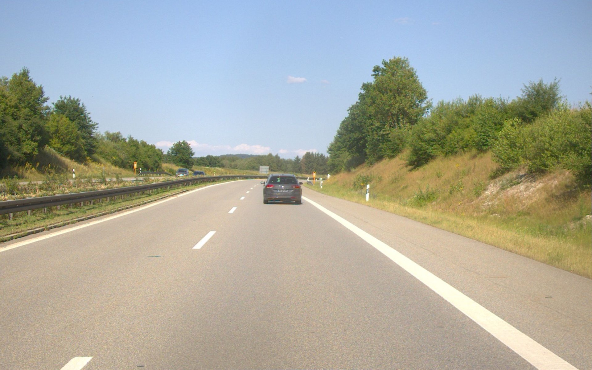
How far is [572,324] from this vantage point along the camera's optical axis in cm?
1054

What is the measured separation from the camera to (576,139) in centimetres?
3371

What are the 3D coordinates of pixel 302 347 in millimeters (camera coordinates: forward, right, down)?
(9136, 75, 1429)

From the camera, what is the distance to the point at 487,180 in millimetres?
51775

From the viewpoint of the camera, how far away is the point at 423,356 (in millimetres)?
8744

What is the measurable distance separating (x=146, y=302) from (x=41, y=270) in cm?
423

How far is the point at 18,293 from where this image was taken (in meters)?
13.0

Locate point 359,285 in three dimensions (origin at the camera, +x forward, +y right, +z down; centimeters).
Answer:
(1412, 88, 138)

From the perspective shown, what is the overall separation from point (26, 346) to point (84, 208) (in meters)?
24.8

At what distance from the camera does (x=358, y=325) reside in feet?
34.6

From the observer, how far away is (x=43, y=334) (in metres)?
9.72

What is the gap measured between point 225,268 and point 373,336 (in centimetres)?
686

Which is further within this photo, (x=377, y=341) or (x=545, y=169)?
(x=545, y=169)

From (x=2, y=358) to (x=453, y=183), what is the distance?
53119mm

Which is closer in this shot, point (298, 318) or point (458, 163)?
point (298, 318)

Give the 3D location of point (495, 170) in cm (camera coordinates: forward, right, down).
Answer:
(5500, 1047, -58)

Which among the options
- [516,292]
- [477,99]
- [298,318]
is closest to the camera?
[298,318]

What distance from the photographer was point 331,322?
1061 centimetres

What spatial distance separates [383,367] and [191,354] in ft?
5.62

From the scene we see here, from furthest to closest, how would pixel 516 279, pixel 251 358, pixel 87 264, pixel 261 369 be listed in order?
pixel 87 264, pixel 516 279, pixel 251 358, pixel 261 369

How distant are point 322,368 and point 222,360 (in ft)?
2.82

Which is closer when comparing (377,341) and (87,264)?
(377,341)

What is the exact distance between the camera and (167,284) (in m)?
14.0
